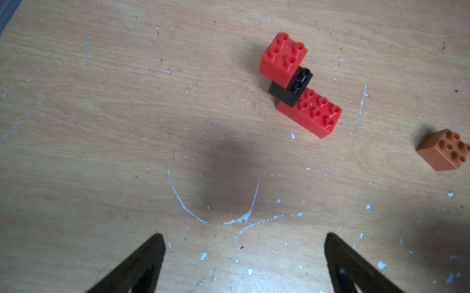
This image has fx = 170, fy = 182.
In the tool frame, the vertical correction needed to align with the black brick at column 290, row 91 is 6.2 centimeters up.
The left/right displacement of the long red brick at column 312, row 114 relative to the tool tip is 7.6 centimeters to the right.
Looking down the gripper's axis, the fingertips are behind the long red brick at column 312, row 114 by 10.7 centimeters.
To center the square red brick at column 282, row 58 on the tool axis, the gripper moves 3.7 centimeters to the right and 8.9 centimeters up.
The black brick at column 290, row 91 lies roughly 13.1 centimeters from the fingertips.
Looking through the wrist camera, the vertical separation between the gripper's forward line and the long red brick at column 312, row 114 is 4.0 centimeters up.
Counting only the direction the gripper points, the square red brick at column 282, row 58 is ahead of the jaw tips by 10.2 centimeters.
